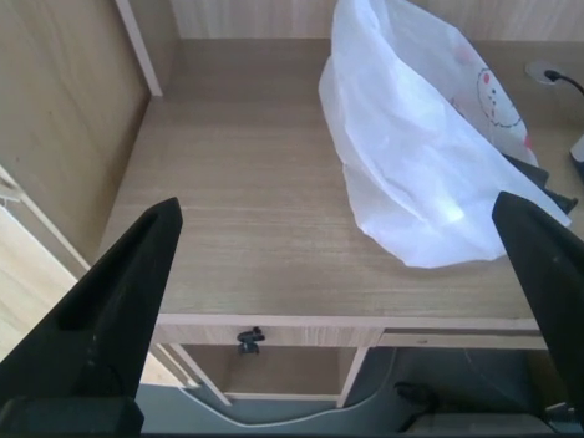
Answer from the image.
The scene depth at the bag @ (422,143) is 0.394m.
From where the picture was taken, pixel (289,344) is about 0.517m away.
In this image, the depth of pixel (359,164) is roughly 0.432m.
